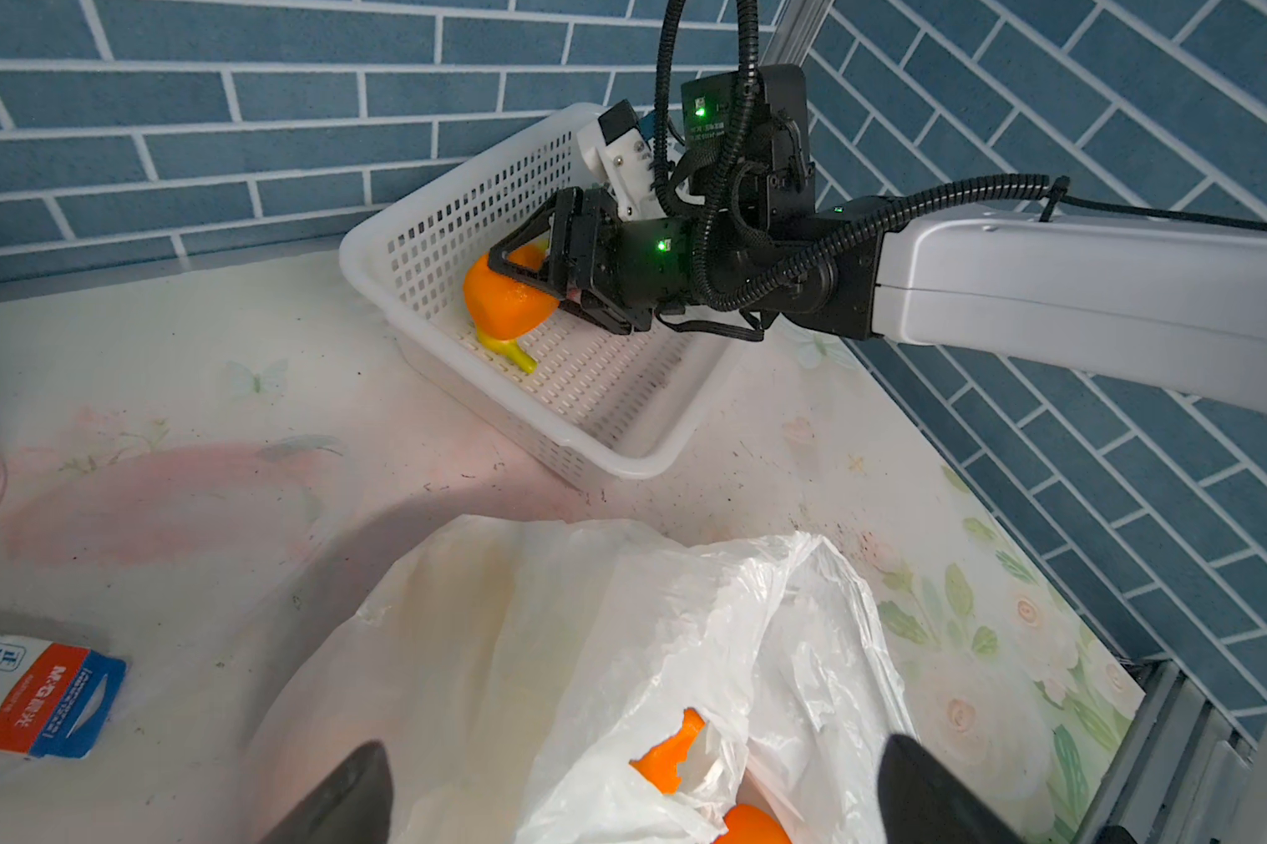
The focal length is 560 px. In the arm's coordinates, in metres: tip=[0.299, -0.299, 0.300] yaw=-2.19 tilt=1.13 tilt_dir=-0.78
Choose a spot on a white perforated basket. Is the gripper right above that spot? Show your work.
White perforated basket: at (615, 398)
Going straight down, the gripper lands at: (516, 808)
Error right in the image ≈ 0.078 m
Error up in the image ≈ 0.309 m
Image right, in the arm's axes = (cos(yaw), sin(yaw)) = (cos(-2.19), sin(-2.19)) = (-0.580, -0.814)
Image up, in the arm's axes = (-sin(yaw), cos(yaw)) = (0.814, -0.580)
Move = error right × image right + error up × image up = 0.078 × (-0.580, -0.814) + 0.309 × (0.814, -0.580) = (0.206, -0.243) m
Goal = tip + move = (0.299, -0.299) + (0.206, -0.243) = (0.505, -0.542) m
Length of the move = √(0.206² + (-0.243)²) = 0.319 m
Lined up (within 0.02 m)? 0.319 ≥ 0.02, so no
